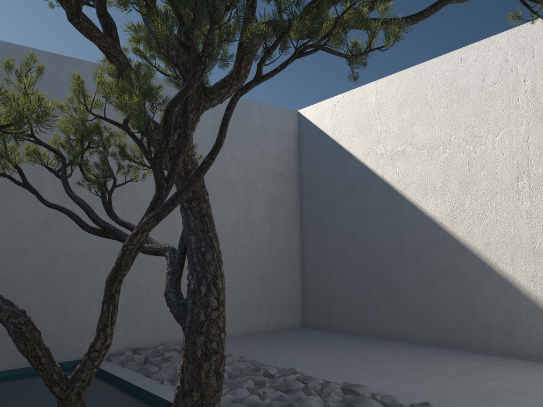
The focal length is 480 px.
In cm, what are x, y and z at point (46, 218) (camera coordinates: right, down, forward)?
(-197, 13, 416)

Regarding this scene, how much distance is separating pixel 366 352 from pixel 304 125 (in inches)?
119

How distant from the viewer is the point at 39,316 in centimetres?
402

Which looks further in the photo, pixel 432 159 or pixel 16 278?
pixel 432 159

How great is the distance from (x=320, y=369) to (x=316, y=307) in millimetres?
2128

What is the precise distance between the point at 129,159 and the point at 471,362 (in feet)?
10.3

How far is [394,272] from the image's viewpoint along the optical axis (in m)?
4.87

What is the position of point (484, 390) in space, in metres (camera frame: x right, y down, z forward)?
(1.35, 1.18, 2.94)

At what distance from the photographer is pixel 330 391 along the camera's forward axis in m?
2.91

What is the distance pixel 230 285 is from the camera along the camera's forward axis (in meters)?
5.27

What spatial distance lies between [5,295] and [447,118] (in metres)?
4.20

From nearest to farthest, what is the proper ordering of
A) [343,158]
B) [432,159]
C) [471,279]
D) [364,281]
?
[471,279]
[432,159]
[364,281]
[343,158]

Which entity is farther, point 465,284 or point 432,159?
point 432,159

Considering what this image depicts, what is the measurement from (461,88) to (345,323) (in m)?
2.72

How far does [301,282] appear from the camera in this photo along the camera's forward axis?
5936mm

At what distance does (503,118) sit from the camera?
4110mm

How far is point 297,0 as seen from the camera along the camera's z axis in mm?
1169

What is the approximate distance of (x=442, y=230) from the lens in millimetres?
4483

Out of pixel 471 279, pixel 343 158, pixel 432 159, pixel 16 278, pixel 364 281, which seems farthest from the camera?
pixel 343 158

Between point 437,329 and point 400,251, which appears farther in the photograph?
point 400,251

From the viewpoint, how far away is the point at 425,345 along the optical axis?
4.46 m

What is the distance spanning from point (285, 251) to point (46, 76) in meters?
3.15

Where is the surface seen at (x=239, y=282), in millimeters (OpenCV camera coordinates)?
(-366, 897, 5351)
